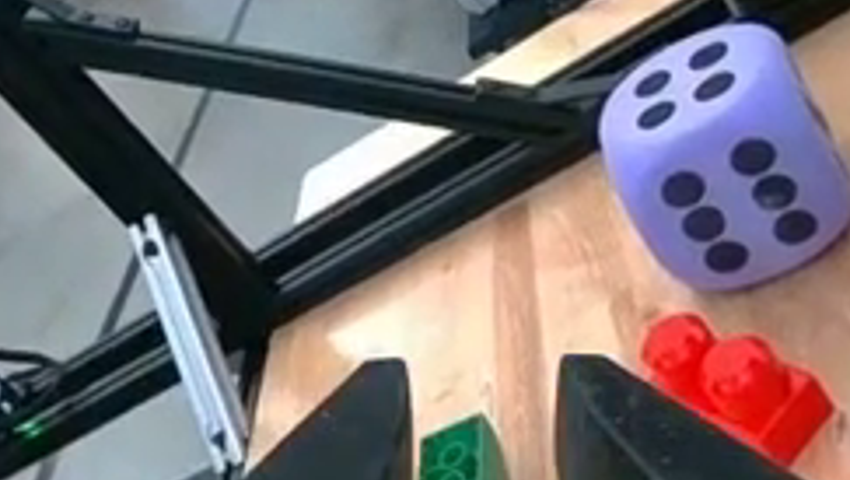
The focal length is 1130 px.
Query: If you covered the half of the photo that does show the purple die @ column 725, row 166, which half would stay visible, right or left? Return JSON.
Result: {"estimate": "left"}
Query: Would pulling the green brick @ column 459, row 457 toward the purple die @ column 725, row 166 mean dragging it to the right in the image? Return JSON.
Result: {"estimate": "yes"}
